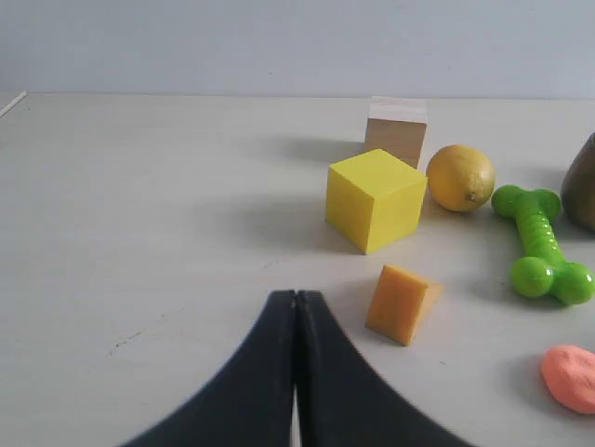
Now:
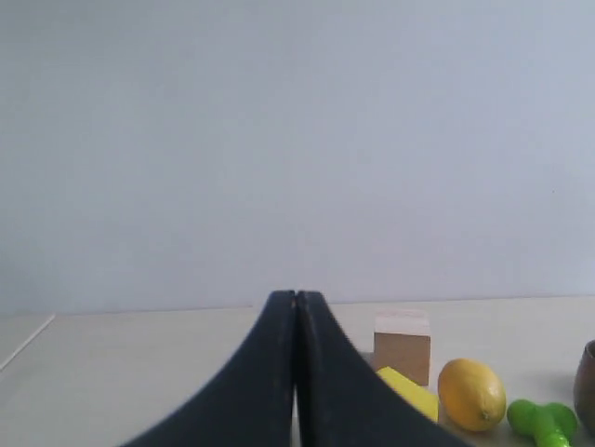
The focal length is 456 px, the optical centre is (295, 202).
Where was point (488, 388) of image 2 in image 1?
[479, 172]
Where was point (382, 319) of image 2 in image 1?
[378, 107]
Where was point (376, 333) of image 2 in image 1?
[369, 119]
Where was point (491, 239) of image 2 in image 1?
[507, 30]
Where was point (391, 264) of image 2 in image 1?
[393, 54]
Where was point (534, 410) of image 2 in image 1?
[520, 194]
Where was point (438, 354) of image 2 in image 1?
[429, 146]
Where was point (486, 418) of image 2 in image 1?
[472, 199]
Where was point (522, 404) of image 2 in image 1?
[510, 189]
